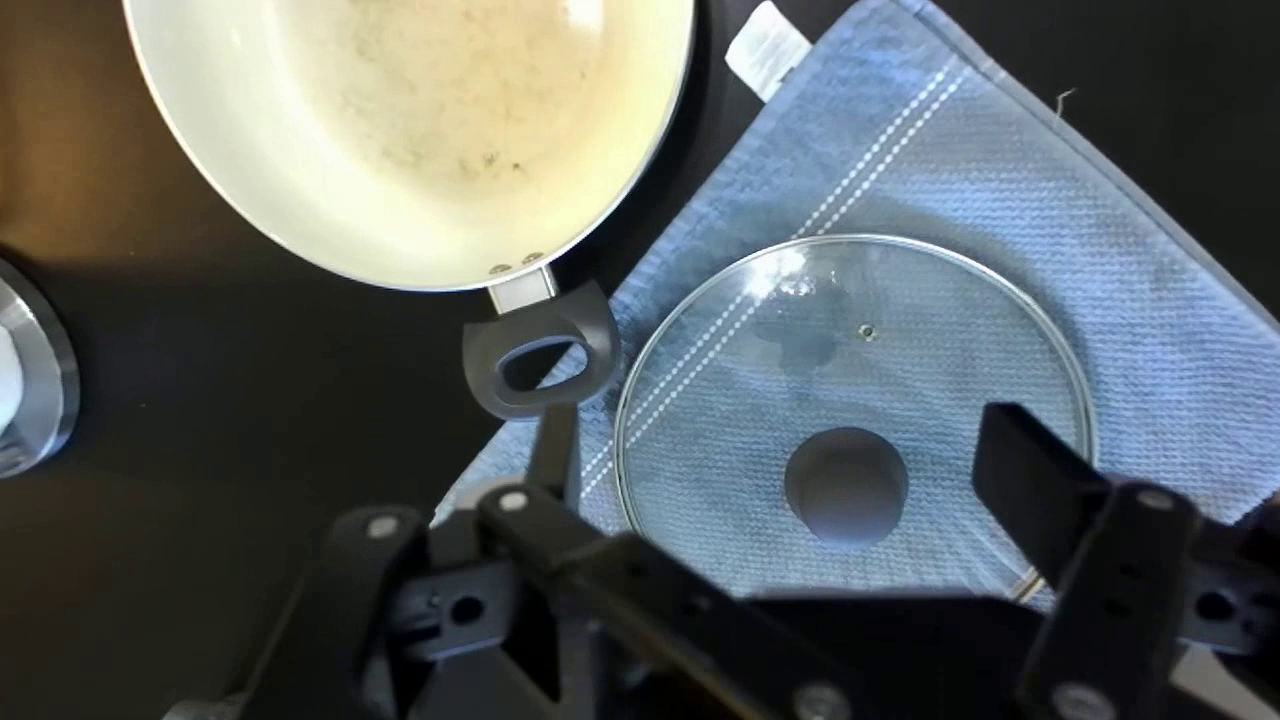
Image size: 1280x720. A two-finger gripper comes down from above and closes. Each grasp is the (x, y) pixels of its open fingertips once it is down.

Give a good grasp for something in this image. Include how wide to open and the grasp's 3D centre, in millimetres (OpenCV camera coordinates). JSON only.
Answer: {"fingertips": [[765, 489], [924, 459]], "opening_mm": 85, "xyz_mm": [108, 61, 397]}

